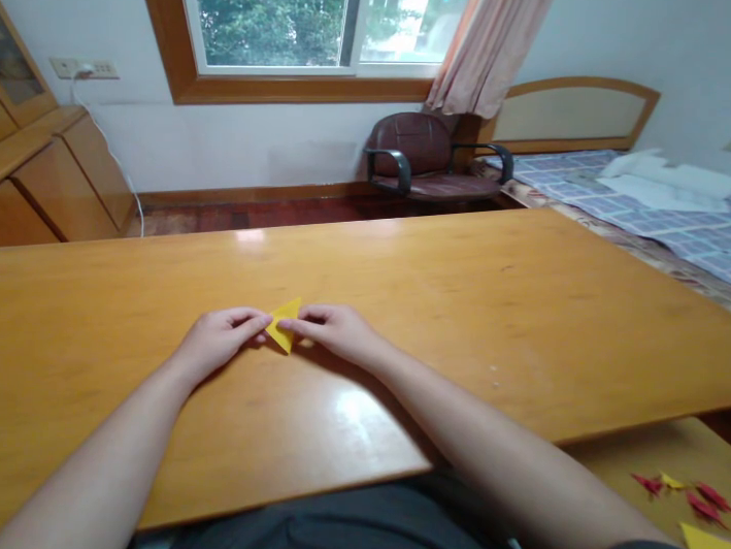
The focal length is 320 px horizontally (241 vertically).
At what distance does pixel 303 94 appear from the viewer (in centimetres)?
142.2

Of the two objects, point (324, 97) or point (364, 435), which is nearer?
point (364, 435)

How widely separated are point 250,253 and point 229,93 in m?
1.366

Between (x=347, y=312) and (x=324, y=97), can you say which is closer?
(x=347, y=312)

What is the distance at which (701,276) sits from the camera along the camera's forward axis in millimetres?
1200

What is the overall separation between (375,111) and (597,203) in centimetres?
115.7

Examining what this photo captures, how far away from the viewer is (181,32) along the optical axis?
1008mm

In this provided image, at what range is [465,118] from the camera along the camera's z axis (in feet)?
5.539

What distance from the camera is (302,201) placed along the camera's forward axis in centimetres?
189.4

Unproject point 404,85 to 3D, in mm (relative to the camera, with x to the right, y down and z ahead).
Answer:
(199, -1243, 1515)

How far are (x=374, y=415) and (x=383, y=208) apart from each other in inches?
69.94

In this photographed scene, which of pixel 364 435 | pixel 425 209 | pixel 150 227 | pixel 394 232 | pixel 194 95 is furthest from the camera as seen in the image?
pixel 425 209

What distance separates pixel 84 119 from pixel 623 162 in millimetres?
2512

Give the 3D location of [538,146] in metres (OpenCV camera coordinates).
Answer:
(0.961, -0.975, 1.952)

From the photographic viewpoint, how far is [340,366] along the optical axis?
0.436 meters

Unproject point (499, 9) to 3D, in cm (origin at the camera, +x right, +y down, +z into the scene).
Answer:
(54.7, -142.8, 126.1)

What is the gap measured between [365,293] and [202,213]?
63.96 inches

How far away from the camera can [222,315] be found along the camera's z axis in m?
0.372

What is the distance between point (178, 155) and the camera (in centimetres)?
148.7

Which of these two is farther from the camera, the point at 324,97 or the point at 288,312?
the point at 324,97

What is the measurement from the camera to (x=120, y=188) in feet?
4.505

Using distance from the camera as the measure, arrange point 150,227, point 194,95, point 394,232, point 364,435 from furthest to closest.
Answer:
point 150,227
point 194,95
point 394,232
point 364,435

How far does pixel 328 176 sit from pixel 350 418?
181.7 centimetres
